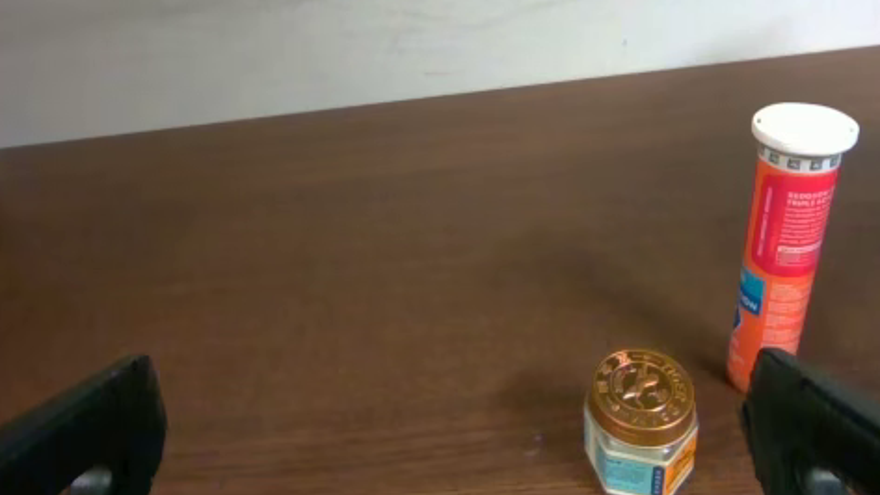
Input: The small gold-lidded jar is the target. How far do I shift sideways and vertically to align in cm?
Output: 6.6 to the right, 10.3 down
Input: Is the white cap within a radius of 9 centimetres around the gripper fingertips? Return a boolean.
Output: false
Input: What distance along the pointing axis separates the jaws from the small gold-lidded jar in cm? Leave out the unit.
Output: 8.8
